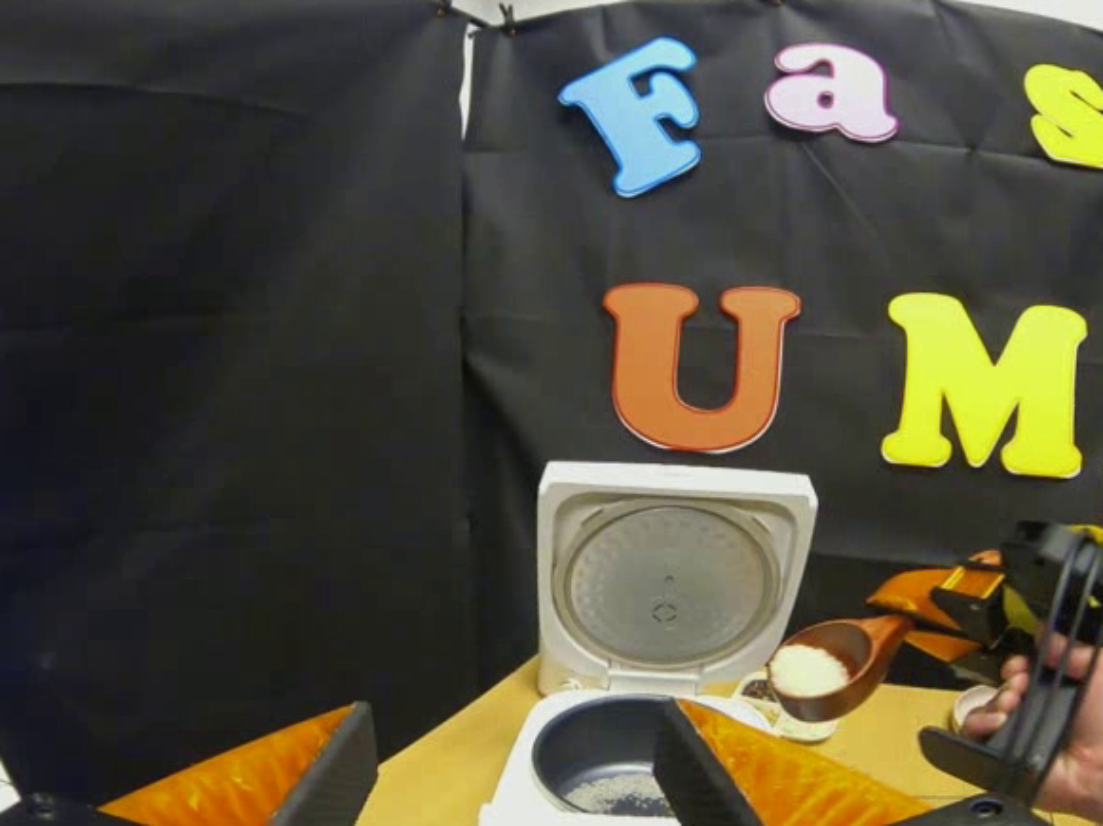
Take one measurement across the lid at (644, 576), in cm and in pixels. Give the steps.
True size ≈ 20.9 cm
Opposite edges: (537, 571), (797, 585)
Size in pixels = √((797 - 537)² + (585 - 571)²) = 260 px
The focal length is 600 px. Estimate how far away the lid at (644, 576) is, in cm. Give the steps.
Depth = focal length · true size / size in pixels = 600 · 20.9 / 260 = 48.2 cm
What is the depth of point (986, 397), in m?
0.68
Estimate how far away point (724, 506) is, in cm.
42.5
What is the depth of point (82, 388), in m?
0.56
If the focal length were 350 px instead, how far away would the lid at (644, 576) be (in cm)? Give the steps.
Depth = focal length · true size / size in pixels = 350 · 20.9 / 260 = 28.1 cm
